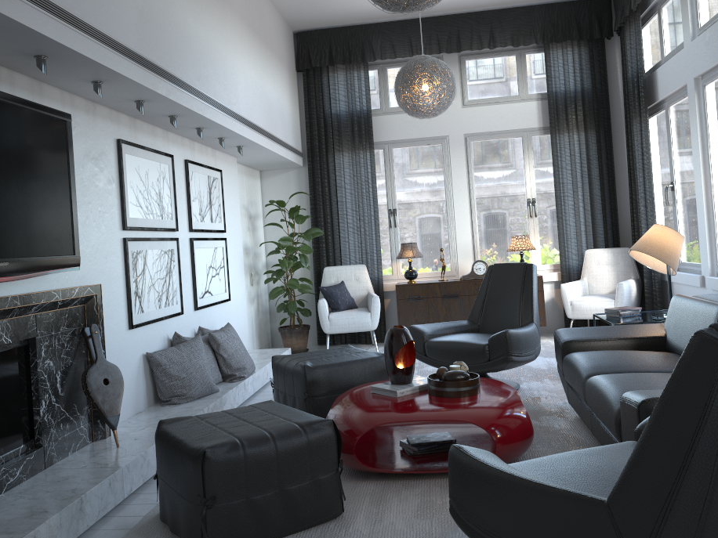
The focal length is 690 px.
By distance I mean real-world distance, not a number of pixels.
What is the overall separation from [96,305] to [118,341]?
43 centimetres

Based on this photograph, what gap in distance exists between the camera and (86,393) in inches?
128

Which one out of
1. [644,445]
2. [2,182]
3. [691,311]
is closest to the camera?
[644,445]

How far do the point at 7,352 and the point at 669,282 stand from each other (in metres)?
3.84

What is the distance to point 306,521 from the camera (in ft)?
8.42

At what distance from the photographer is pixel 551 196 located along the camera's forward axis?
23.2ft

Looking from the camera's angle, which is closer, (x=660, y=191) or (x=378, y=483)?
(x=378, y=483)

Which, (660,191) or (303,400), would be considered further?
(660,191)

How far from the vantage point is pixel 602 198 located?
683 cm

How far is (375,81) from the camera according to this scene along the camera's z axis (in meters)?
7.22

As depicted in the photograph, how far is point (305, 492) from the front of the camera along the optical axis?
2561mm

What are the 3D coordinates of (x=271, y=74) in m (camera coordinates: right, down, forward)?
(-0.78, -1.73, 6.10)

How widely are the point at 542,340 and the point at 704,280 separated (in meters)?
1.69

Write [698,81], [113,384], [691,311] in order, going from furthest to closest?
1. [698,81]
2. [691,311]
3. [113,384]

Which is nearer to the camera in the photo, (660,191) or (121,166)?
(121,166)

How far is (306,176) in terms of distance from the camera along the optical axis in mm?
7331

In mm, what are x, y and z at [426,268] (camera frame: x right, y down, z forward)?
(697, -10, 7244)

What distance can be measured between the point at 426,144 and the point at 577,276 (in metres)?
2.01

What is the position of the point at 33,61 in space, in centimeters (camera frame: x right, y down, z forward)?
(-137, -87, 285)

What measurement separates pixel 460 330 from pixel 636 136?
9.16 ft

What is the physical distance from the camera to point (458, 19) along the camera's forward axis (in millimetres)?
6902

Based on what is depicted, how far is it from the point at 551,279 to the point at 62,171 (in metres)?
5.12

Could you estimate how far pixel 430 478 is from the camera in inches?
119
